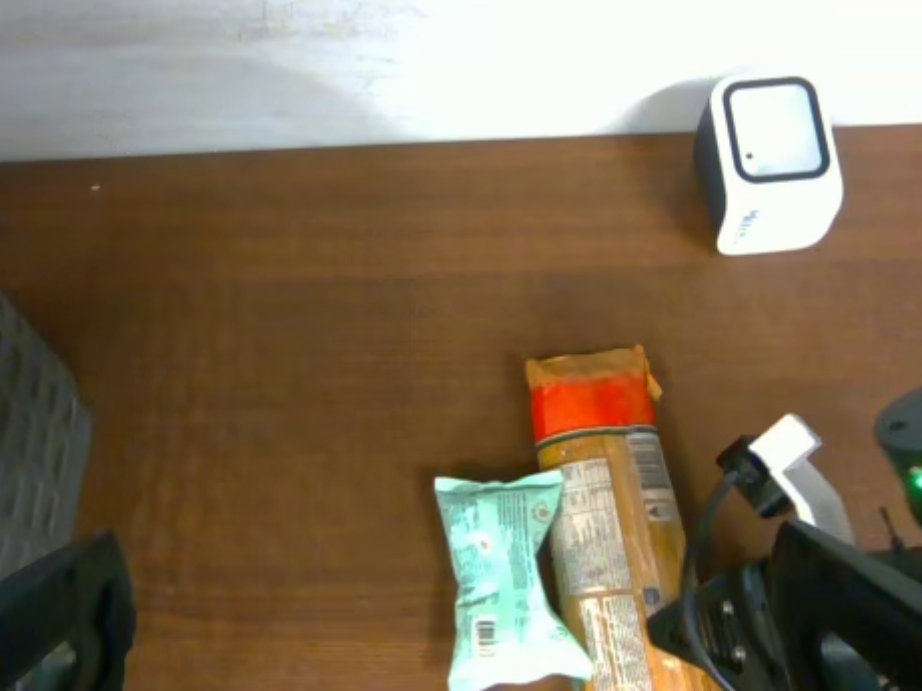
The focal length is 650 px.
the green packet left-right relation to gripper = right
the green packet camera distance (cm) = 38.3
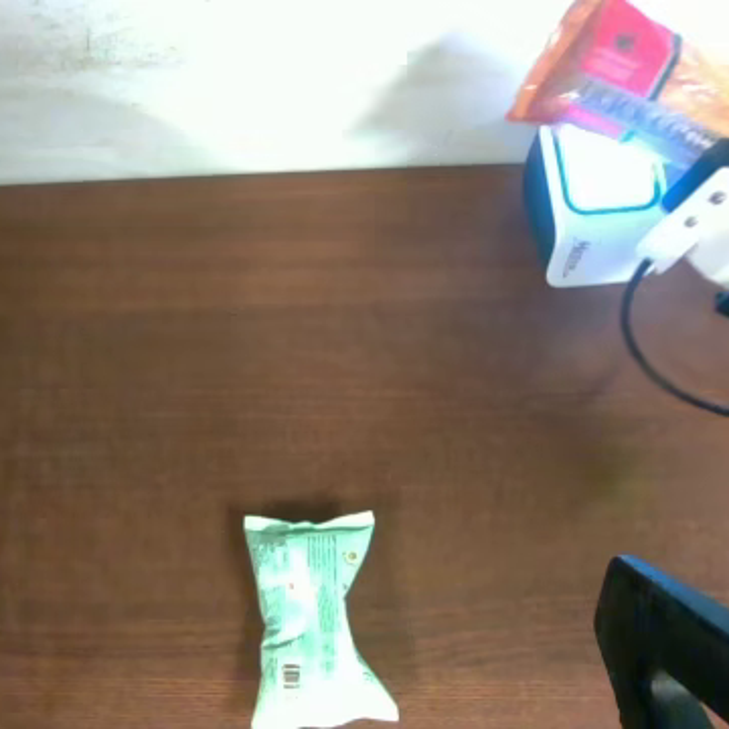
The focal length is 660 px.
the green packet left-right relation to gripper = right
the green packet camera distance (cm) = 38.3
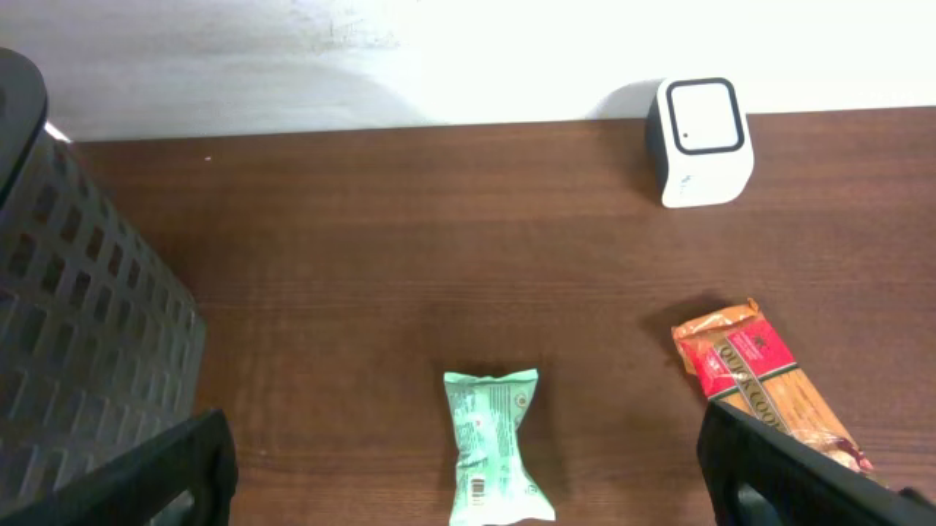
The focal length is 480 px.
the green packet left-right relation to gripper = right
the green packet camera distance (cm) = 38.3
